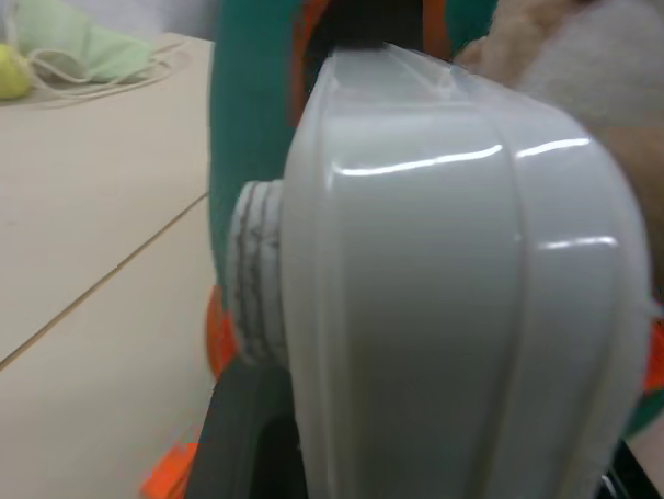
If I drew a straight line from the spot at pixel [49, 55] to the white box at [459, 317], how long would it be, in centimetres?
65.4cm.
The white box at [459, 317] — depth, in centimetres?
5.2cm.
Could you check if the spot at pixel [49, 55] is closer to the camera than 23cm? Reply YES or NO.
NO.
